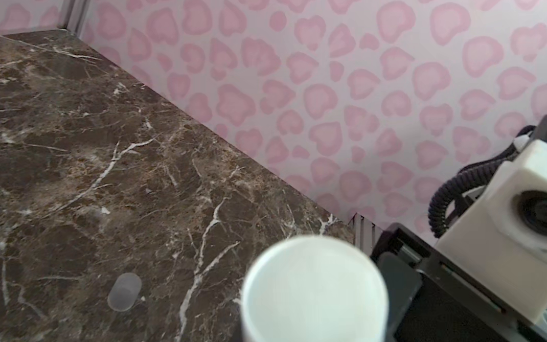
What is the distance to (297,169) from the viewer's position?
0.771 m

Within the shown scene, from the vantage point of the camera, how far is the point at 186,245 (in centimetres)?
48.4

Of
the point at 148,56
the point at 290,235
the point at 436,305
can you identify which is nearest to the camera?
the point at 436,305

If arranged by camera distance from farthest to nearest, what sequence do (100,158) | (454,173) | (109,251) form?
(454,173)
(100,158)
(109,251)

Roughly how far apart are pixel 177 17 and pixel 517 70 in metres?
0.673

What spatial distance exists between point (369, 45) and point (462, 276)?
21.48 inches

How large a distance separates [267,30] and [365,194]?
389 millimetres

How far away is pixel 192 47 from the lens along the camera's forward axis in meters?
0.718

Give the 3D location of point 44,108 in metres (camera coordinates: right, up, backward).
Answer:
(-0.328, 0.089, -0.530)

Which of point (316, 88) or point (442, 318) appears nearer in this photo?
point (442, 318)

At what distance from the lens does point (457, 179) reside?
18.5cm

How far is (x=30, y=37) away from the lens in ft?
2.067

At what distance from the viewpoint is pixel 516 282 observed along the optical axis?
14.9 centimetres

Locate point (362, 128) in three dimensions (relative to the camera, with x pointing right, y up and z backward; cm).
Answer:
(18.7, 8.6, -69.7)

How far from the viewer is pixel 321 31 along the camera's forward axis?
2.099 feet

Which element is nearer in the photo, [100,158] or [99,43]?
[100,158]

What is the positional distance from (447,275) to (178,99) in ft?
2.307

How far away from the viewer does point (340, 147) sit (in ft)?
2.381

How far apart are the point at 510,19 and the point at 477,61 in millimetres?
86

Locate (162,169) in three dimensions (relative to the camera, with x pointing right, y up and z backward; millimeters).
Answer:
(-169, 7, -563)

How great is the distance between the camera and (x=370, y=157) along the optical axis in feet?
2.351

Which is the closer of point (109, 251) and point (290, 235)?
point (109, 251)

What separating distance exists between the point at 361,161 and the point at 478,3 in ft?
1.185
